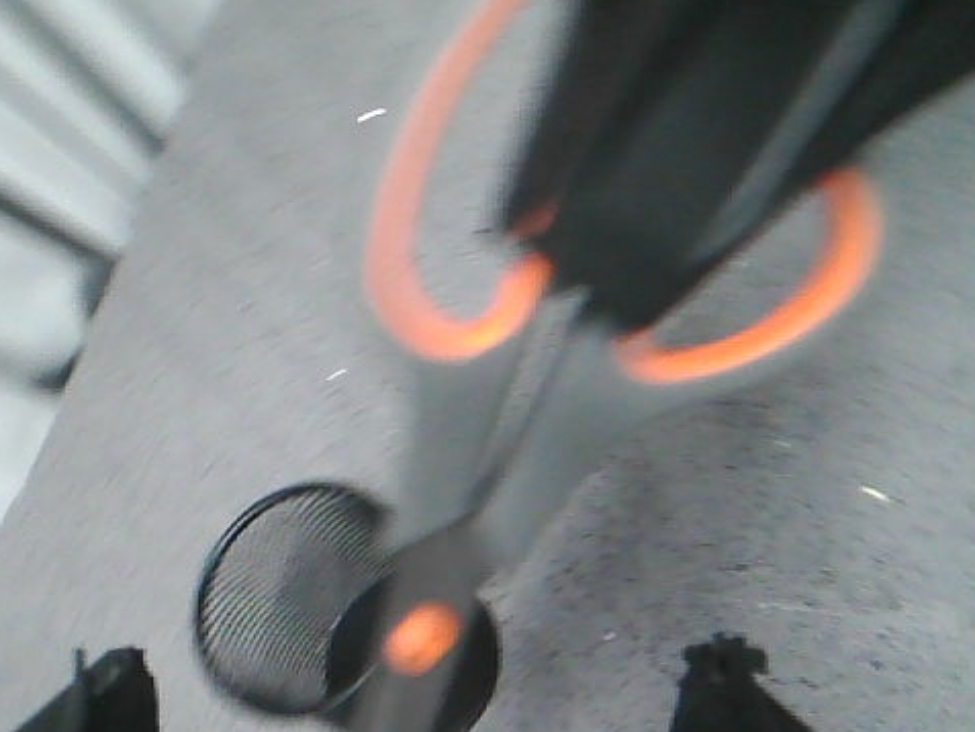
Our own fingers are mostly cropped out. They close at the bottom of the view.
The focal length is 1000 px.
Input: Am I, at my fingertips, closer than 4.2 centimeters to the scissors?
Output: no
